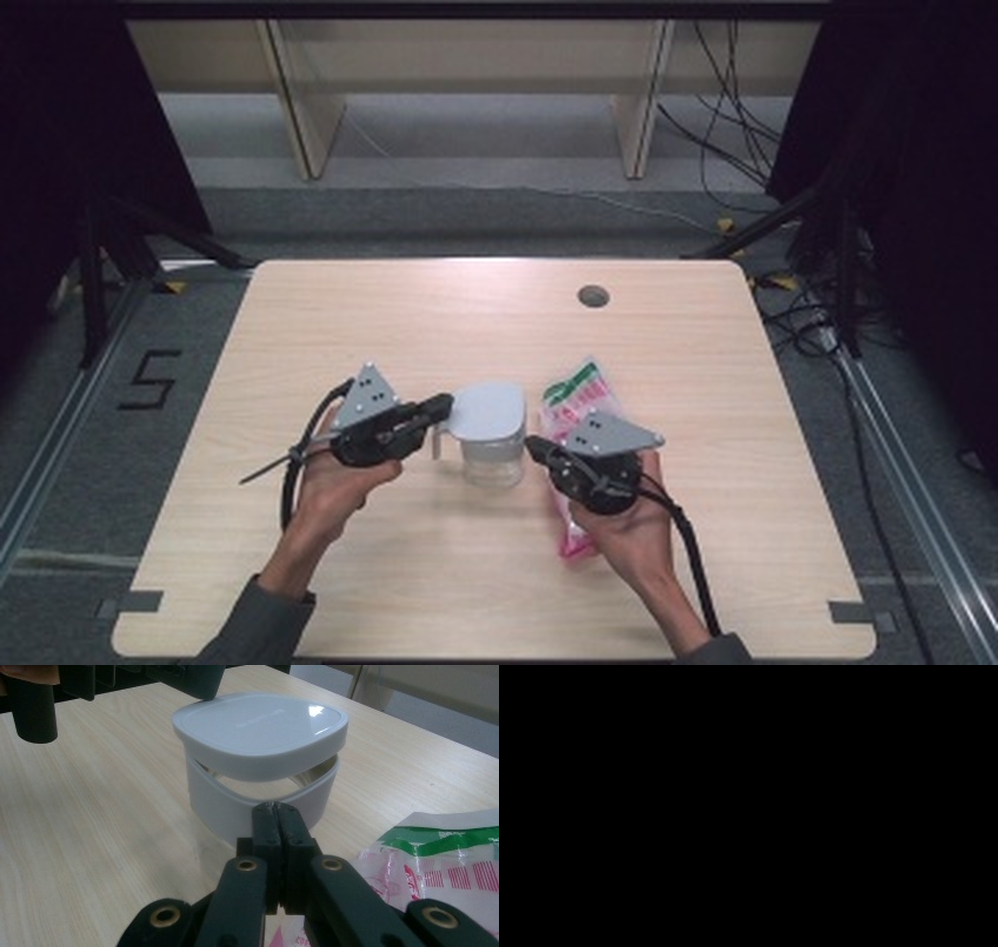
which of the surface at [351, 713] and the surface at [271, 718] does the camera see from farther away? the surface at [351, 713]
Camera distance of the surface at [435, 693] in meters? 1.366 m
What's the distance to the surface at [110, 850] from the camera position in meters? 0.210 m
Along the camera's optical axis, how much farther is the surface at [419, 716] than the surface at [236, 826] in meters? 1.824 m
